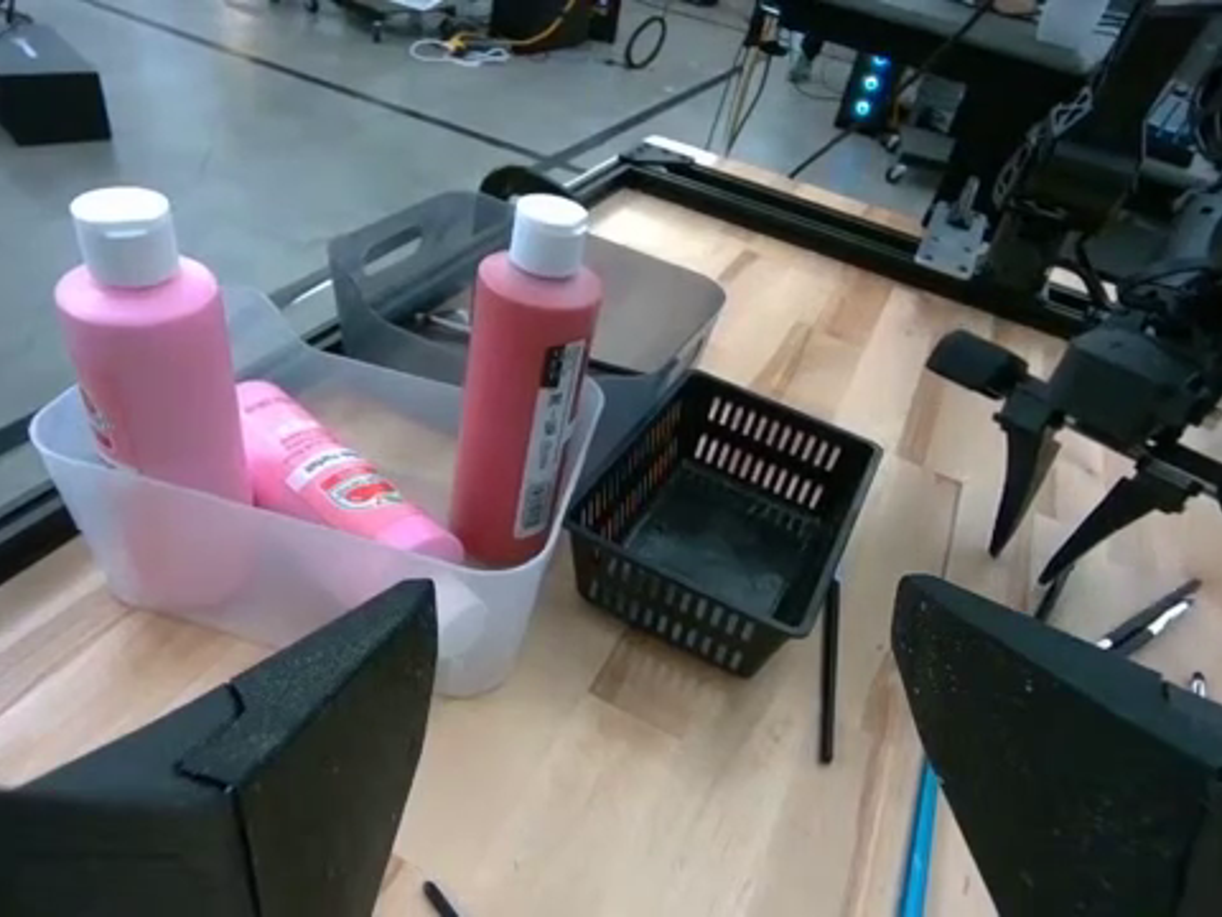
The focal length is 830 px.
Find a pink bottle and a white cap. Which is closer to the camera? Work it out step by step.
Pink bottle: at (538, 294), depth ≈ 30.7 cm
White cap: at (123, 215), depth ≈ 24.9 cm
Depths: 24.9 < 30.7
Answer: white cap
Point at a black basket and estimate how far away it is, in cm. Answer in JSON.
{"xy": [714, 518], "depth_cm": 44.4}
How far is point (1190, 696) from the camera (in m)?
0.072
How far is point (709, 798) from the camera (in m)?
0.313
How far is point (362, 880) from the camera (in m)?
0.082
